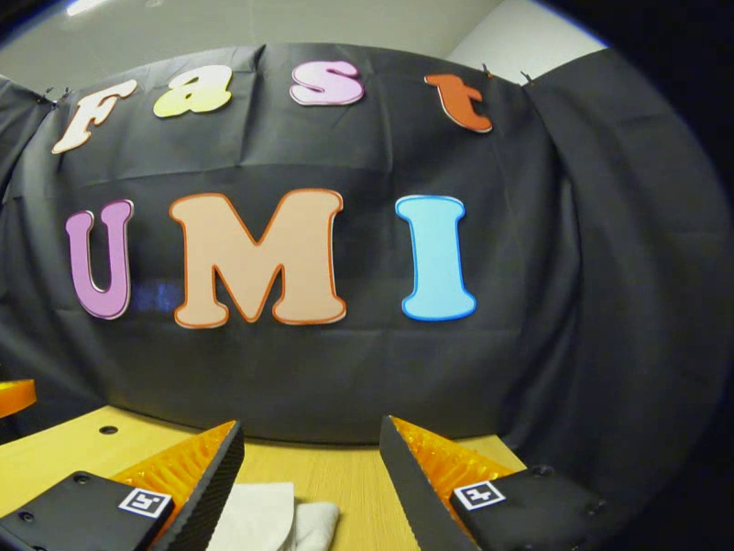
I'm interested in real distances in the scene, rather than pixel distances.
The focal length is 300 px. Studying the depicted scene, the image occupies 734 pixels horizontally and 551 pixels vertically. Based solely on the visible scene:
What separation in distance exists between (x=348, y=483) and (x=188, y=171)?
85.1 centimetres

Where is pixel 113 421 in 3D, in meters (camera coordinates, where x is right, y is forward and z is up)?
(-0.681, 0.481, -0.453)

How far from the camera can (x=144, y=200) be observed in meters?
0.529

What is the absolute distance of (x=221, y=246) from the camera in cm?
55.3

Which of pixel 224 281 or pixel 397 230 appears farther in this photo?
pixel 397 230

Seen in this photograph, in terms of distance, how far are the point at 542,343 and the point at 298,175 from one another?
755 mm

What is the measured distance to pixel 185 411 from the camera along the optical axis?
21.44 inches

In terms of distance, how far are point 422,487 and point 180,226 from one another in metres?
0.668

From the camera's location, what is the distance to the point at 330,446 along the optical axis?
1.929ft

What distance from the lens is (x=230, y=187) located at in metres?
0.572

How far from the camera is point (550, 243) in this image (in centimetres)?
72.4

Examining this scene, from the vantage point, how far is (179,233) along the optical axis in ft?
1.780

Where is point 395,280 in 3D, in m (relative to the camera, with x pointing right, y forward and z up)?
(0.061, 0.626, -0.010)

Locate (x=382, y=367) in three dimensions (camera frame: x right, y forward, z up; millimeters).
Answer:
(38, 594, -217)

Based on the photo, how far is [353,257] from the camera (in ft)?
2.024

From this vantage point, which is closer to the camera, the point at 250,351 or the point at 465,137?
the point at 250,351

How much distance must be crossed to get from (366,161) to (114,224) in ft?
2.095

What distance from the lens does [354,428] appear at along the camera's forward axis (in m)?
0.581

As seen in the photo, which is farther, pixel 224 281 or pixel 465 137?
pixel 465 137

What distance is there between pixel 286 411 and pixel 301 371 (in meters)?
0.117

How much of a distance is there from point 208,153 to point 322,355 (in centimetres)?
59.4
